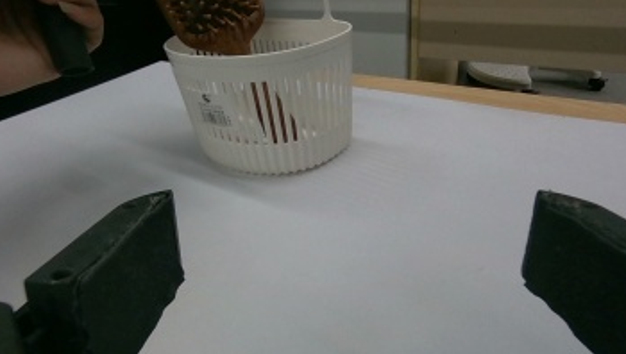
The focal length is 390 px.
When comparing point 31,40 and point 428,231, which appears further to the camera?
point 31,40

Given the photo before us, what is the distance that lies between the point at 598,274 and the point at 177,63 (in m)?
0.291

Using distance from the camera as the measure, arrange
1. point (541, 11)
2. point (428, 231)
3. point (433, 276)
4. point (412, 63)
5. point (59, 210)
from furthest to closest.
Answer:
point (412, 63)
point (541, 11)
point (59, 210)
point (428, 231)
point (433, 276)

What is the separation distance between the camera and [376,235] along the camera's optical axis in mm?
250

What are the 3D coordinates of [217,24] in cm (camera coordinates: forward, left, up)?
(31.3, 7.7, 12.3)

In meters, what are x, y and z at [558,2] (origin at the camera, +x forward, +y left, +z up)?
(1.157, -0.737, 0.522)

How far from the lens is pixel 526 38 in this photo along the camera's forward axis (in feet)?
4.132

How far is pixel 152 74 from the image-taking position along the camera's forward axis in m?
0.616

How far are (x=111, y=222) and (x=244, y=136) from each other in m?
0.224

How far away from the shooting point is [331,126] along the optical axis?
31.5 cm

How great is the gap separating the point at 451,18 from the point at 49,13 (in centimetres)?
134.3

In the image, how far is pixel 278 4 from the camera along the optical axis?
1654 millimetres

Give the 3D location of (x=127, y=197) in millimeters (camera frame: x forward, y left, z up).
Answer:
(320, 152, -17)

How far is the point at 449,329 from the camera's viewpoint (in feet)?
0.615

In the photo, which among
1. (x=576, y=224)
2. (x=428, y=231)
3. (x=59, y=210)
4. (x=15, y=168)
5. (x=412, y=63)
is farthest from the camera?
(x=412, y=63)

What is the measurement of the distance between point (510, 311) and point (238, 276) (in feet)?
0.489

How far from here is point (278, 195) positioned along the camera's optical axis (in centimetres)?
29.8

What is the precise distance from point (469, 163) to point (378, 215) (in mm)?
97

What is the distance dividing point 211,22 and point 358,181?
17.3 centimetres

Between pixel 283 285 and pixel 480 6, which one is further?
pixel 480 6

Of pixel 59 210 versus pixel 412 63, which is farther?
pixel 412 63

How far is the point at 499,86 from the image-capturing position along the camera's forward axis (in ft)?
6.033

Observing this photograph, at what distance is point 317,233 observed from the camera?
25.8cm
